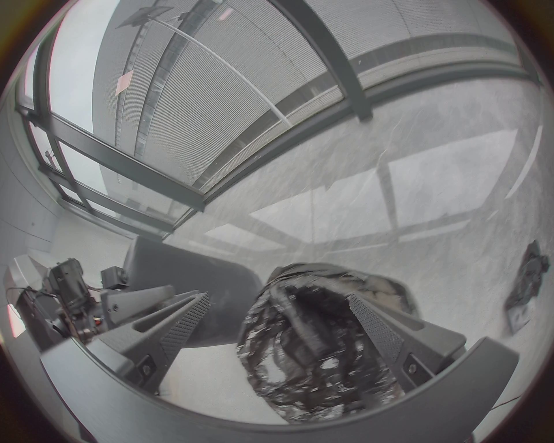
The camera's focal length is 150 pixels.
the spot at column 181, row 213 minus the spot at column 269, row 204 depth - 113 centimetres
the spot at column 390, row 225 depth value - 33 centimetres
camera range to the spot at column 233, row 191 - 105 centimetres
